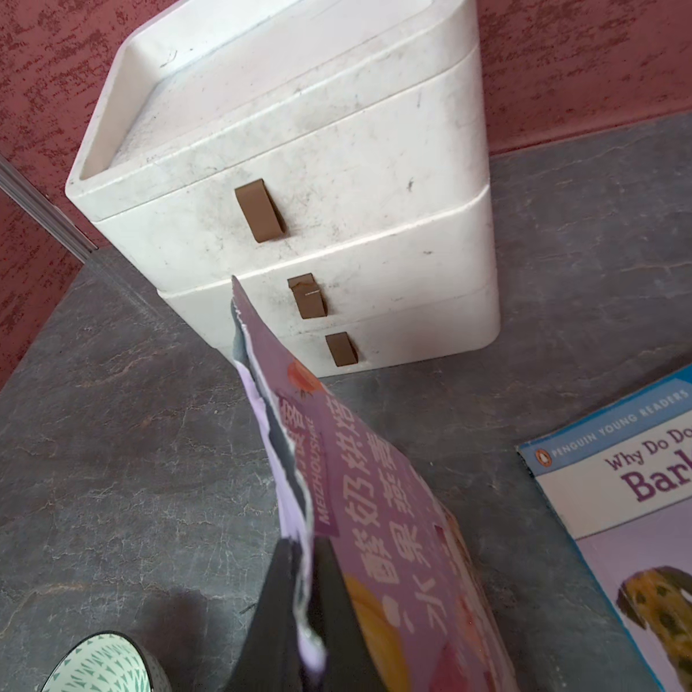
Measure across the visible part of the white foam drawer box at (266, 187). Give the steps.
Physical size: about 27.9 cm
Endpoints: (66, 187), (488, 187)
Size in the image = 488 - 66 = 422 px
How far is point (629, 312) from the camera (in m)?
0.31
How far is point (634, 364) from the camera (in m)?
0.29
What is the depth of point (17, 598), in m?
0.42
